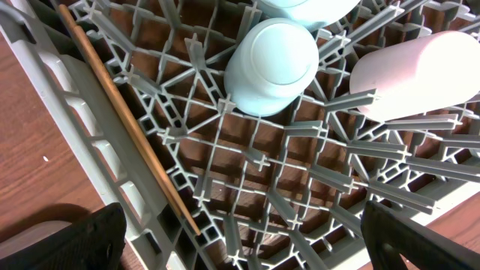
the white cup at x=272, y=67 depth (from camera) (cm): 16.9
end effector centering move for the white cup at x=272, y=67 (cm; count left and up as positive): [-2.4, 4.3]
